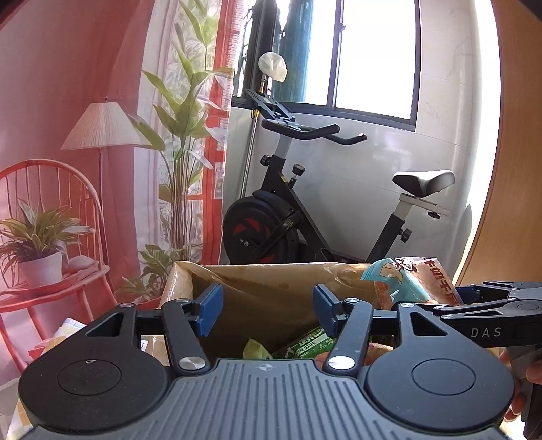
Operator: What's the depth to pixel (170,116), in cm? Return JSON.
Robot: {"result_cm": 68.5}
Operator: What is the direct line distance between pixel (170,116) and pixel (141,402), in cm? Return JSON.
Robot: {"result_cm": 79.5}
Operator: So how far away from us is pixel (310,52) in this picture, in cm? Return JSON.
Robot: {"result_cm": 129.3}
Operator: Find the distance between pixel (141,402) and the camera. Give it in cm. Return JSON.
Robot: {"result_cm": 4.2}
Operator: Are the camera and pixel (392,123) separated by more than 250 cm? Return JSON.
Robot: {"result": false}
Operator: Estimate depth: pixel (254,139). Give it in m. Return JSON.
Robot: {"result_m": 1.461}
